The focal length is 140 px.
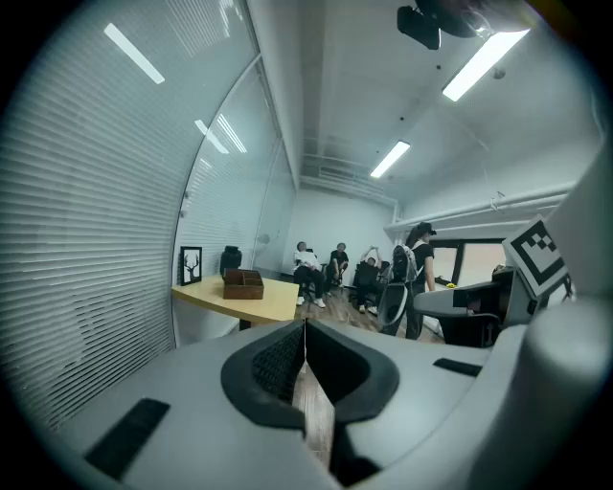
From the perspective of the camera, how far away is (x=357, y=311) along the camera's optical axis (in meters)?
2.521

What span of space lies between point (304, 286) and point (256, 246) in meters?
1.347

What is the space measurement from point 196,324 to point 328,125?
3418mm

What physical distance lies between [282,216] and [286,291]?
196.3 cm

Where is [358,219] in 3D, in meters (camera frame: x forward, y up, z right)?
(3.707, 0.701, 1.392)

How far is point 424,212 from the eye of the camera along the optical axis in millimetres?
2653

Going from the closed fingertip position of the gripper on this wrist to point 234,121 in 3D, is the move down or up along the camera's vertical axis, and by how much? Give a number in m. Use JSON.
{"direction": "up", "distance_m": 0.907}

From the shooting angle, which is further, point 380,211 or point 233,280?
point 380,211

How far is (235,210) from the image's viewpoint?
3.610 feet

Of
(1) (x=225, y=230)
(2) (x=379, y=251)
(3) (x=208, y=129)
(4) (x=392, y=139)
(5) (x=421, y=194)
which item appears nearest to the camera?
(3) (x=208, y=129)

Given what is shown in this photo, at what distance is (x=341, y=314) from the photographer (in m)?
2.312

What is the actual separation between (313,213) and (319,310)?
234.6 centimetres

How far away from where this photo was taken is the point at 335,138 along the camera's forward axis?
2.564m

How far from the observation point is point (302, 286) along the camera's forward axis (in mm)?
2606

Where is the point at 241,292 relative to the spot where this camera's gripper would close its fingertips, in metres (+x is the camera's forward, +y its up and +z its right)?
(0.537, -0.172, -0.320)

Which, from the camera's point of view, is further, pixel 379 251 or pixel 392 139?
pixel 379 251

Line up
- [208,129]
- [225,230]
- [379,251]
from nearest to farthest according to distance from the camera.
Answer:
[208,129] < [225,230] < [379,251]

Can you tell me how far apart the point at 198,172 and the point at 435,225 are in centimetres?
326.3

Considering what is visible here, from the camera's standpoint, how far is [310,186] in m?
3.699

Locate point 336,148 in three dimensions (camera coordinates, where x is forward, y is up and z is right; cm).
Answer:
(286.8, 218.9, 67.7)

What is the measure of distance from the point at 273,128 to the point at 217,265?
1.560 meters

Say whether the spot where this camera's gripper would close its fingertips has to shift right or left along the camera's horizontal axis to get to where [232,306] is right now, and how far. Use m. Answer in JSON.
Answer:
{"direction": "left", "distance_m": 0.331}

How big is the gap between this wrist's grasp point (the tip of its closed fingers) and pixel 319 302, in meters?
2.599

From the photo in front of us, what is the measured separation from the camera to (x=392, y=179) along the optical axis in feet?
10.472

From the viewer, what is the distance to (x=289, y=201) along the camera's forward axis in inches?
118.21

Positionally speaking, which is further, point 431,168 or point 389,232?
point 389,232

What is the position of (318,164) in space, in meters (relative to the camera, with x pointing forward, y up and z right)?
(3.400, 2.090, 0.304)
